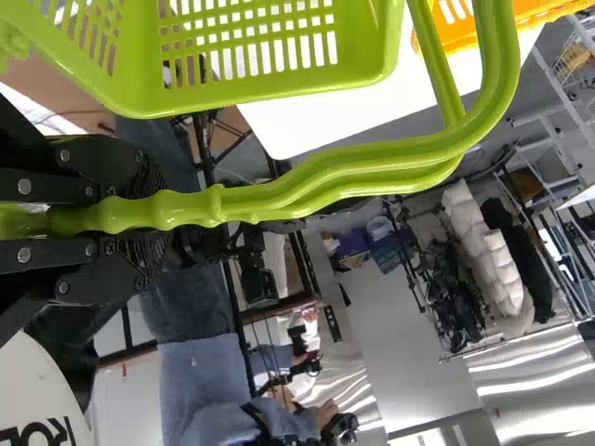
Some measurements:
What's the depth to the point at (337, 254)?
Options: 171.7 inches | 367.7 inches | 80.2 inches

171.7 inches

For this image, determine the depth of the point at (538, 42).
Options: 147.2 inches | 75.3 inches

75.3 inches

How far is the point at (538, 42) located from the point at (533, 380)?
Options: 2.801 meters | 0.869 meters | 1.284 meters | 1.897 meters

2.801 meters

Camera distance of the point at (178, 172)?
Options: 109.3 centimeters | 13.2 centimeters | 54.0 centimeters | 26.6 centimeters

109.3 centimeters

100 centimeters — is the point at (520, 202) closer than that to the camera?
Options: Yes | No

No

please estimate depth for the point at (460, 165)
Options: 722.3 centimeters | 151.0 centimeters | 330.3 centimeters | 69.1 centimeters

330.3 centimeters

